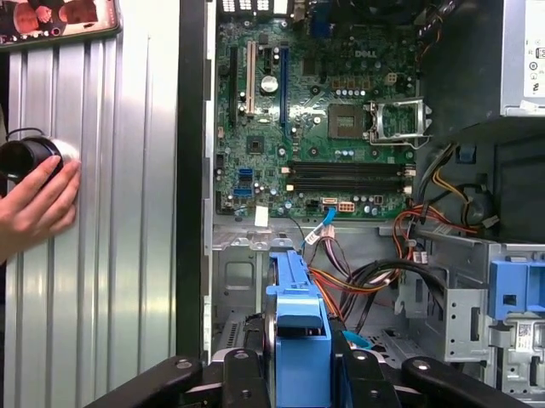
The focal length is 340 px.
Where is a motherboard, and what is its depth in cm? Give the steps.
Location: (298, 155)
Edge pixels: (314, 216), (317, 38)
Apparent size = √((317 - 314)² + (216 - 38)²) = 178 px
Actual size ≈ 21.7 cm
Distance from the camera = focal length × actual size / apparent size = 340 × 21.7 / 178 = 41.4 cm
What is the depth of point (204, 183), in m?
0.26
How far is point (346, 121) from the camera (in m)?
0.41
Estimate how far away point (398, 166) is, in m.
0.41
